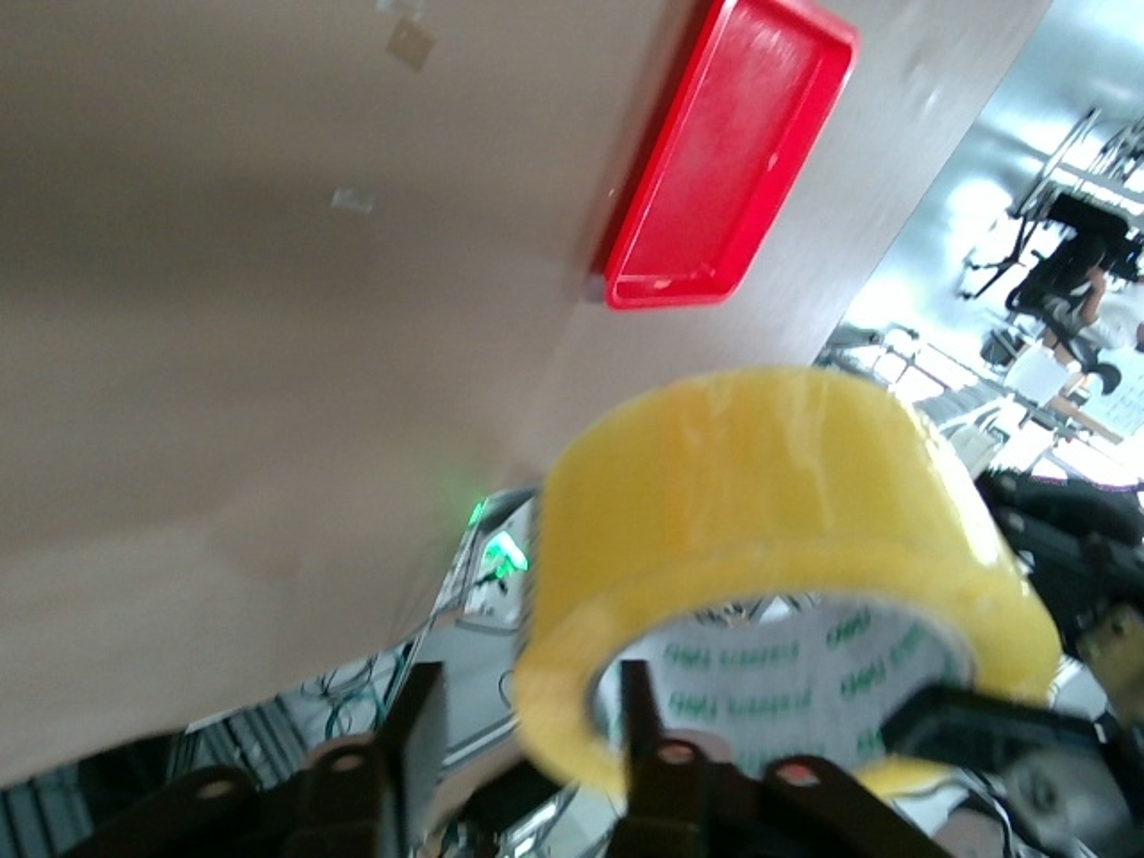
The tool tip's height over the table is four hundred three millimetres.
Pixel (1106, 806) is five hundred twenty-three millimetres above the table.
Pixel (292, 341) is zero millimetres above the table.
